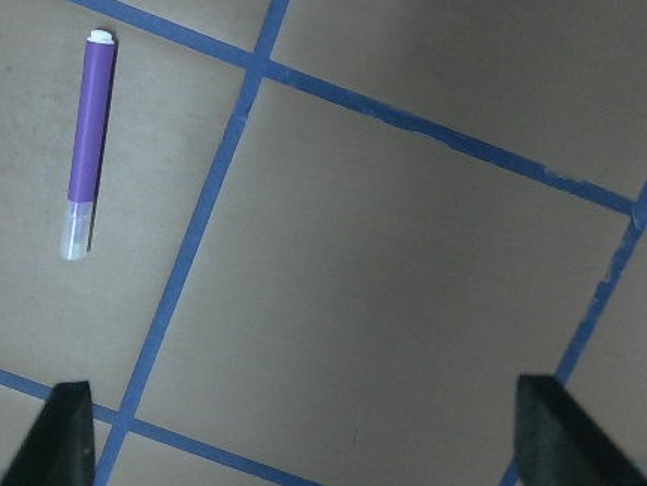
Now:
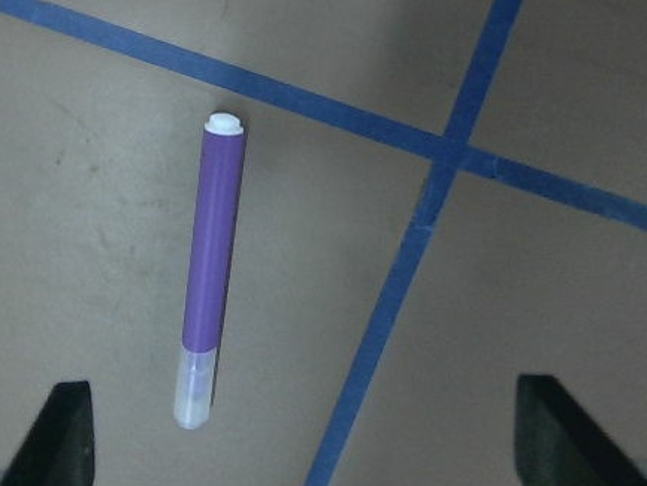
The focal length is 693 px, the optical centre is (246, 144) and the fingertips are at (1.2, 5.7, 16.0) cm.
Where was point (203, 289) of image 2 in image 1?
[83, 154]
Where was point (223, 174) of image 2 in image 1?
[98, 70]
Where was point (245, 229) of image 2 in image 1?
[116, 117]
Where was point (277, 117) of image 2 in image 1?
[138, 35]
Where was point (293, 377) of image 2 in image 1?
[149, 226]
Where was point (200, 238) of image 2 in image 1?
[82, 118]
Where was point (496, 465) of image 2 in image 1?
[292, 295]
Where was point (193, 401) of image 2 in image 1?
[74, 241]
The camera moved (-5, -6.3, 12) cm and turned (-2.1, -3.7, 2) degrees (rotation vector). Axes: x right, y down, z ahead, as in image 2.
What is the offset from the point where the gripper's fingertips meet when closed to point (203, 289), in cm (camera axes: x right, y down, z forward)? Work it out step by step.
In image 1: (83, 154)
Lens distortion: small
Corrected for the turn = (83, 154) rotated by (2.1, 3.7, -2) degrees = (130, 133)
Shift in y = 133 - 289 = -156 px
Pixels from centre = 133 - 144 = -11 px
Depth = (focal length * move down - pixels from centre * move ahead) / shift = (693 * (-6.3) - (-11) * 12) / (-156) = (-4365.9 - (-132)) / (-156) = -4233.9 / (-156) = 27.1 cm
Right of the camera = (x - centre x) * depth / focal length = (203 - 246) * 27.1 / 693 = -1.7 cm
Down from the camera = (y - centre y) * depth / focal length = (289 - 144) * 27.1 / 693 = 5.7 cm
Offset = (right, down, depth) - fingertips = (-1.7, 5.7, 27.1) - (1.2, 5.7, 16.0) = (-2.9, 0.0, 11.1) cm
Would the fingertips close on that exact spot? no
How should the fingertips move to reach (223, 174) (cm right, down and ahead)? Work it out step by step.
In image 1: (98, 70)
Lens distortion: small
Corrected for the turn = (98, 70) rotated by (2.1, 3.7, -2) degrees = (141, 50)
Shift in y = 50 - 174 = -124 px
Pixels from centre = 50 - 144 = -94 px
Depth = (focal length * move down - pixels from centre * move ahead) / shift = (693 * (-6.3) - (-94) * 12) / (-124) = (-4365.9 - (-1128)) / (-124) = -3237.9 / (-124) = 26.1 cm
Right of the camera = (x - centre x) * depth / focal length = (223 - 246) * 26.1 / 693 = -0.9 cm
Down from the camera = (y - centre y) * depth / focal length = (174 - 144) * 26.1 / 693 = 1.1 cm
Offset = (right, down, depth) - fingertips = (-0.9, 1.1, 26.1) - (1.2, 5.7, 16.0) = (-2.1, -4.6, 10.1) cm
Would the fingertips close on that exact spot? no
